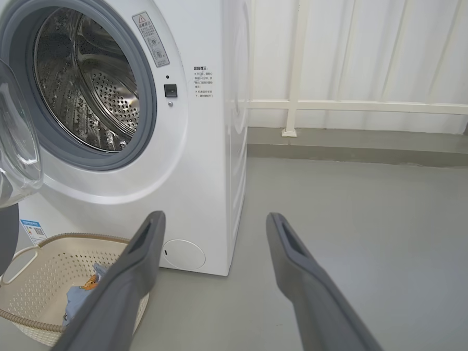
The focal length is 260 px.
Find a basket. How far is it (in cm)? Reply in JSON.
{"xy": [31, 281], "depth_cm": 56.9}
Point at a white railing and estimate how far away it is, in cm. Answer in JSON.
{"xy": [369, 107], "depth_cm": 113.5}
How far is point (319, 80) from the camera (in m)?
1.16
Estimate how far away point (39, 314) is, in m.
0.57
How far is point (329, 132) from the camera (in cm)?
126.2
